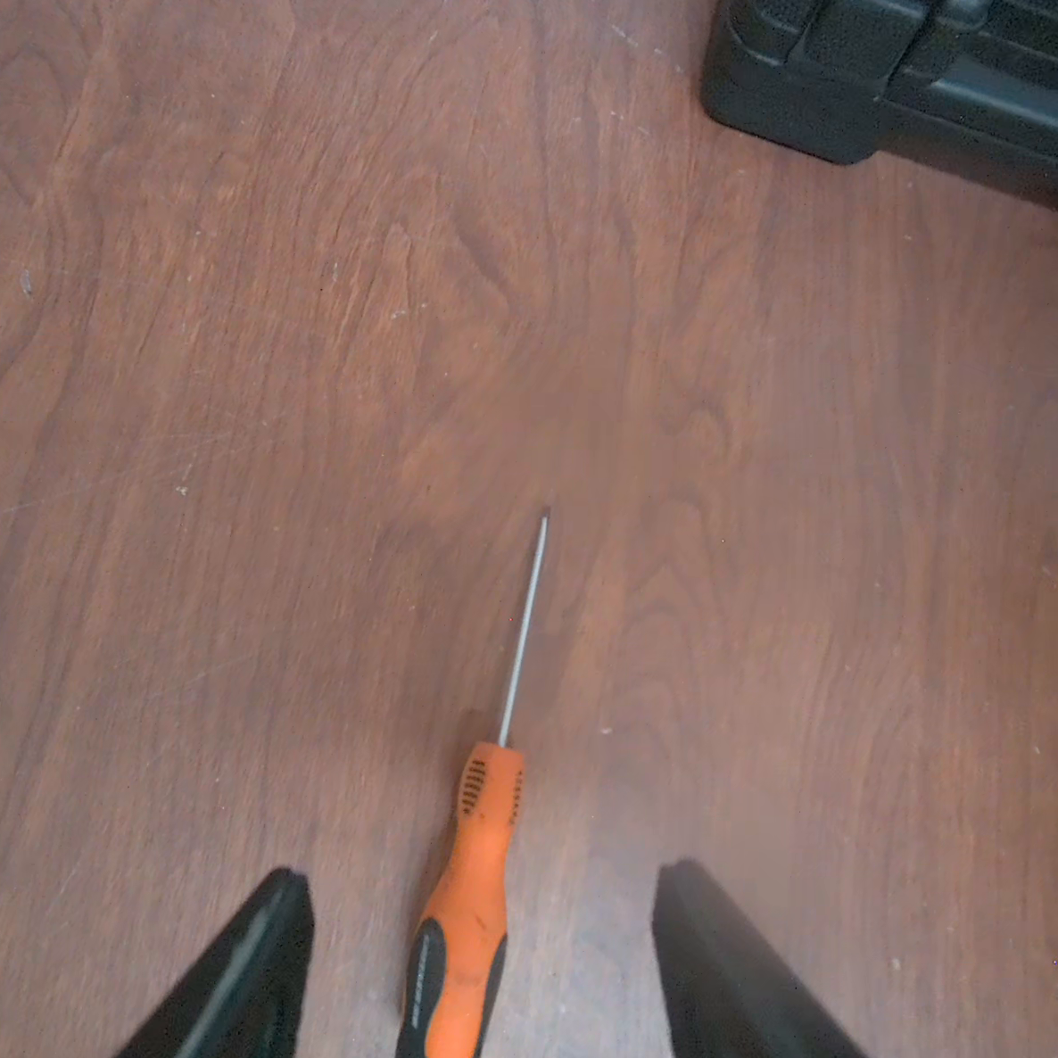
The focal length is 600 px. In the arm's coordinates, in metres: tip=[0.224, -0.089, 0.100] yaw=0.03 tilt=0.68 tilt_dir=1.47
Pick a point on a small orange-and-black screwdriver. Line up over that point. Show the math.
Small orange-and-black screwdriver: pixel (490, 791)
Where the gripper would land: (461, 788)
Error right in the image ≈ 0.008 m
Error up in the image ≈ 0.001 m
Image right, in the arm's axes = (cos(yaw), sin(yaw)) = (cos(0.03), sin(0.03)) = (1.000, 0.030)
Image up, in the arm's axes = (-sin(yaw), cos(yaw)) = (-0.030, 1.000)
Move = error right × image right + error up × image up = 0.008 × (1.000, 0.030) + 0.001 × (-0.030, 1.000) = (0.008, 0.001) m
Goal = tip + move = (0.224, -0.089) + (0.008, 0.001) = (0.232, -0.088) m
Distance to move = √(0.008² + 0.001²) = 0.008 m
Lined up before the move (within 0.02 m)? 0.008 < 0.02, so yes
